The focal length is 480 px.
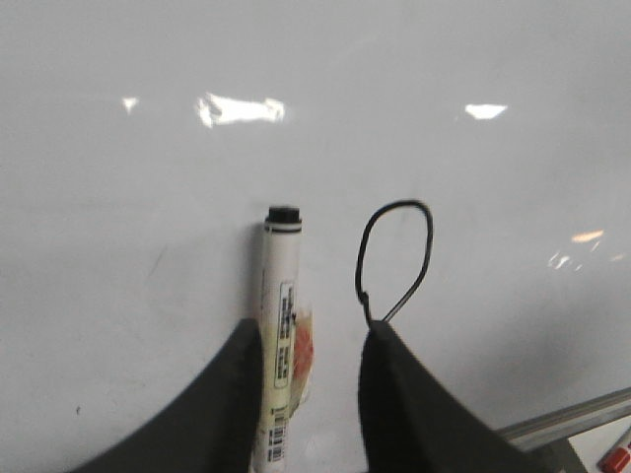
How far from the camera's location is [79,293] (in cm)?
18.9

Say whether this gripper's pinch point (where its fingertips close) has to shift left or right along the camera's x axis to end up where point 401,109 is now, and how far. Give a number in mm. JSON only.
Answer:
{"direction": "right", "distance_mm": 41}

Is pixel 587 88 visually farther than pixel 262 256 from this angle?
Yes

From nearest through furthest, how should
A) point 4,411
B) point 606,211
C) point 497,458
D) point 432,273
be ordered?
point 497,458, point 4,411, point 432,273, point 606,211

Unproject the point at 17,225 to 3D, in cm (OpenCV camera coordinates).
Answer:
(-10.7, 0.3, 17.6)

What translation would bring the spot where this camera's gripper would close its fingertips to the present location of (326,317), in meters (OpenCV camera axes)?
(0.006, 0.016, 0.120)

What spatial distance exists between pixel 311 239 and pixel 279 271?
1.25 inches

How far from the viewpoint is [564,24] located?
0.256 metres

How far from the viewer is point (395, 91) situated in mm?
226

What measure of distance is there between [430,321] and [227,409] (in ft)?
0.672

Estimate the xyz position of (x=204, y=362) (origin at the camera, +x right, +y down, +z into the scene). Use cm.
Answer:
(-4.9, 6.4, 21.5)

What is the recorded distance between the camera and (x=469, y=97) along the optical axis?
0.243 meters

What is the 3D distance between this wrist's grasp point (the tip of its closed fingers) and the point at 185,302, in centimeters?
10.5

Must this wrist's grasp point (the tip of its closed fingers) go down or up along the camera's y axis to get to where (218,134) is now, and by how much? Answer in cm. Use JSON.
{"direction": "up", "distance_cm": 6.7}

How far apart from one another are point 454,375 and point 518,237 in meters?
0.086

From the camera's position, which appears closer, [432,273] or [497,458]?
[497,458]

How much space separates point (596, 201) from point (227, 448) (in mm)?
295

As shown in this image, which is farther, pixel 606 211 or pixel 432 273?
pixel 606 211

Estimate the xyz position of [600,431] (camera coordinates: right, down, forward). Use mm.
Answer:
(197, 148, 339)

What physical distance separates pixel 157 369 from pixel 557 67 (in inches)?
9.80

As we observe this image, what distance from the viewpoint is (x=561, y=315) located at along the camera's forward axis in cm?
30.4

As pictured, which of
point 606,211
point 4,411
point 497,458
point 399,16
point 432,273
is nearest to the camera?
point 497,458

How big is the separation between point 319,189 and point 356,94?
46 mm

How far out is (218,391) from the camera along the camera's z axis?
8.0cm

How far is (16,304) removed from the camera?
0.181 metres

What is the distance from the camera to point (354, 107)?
22.0 centimetres

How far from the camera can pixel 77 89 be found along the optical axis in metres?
0.174
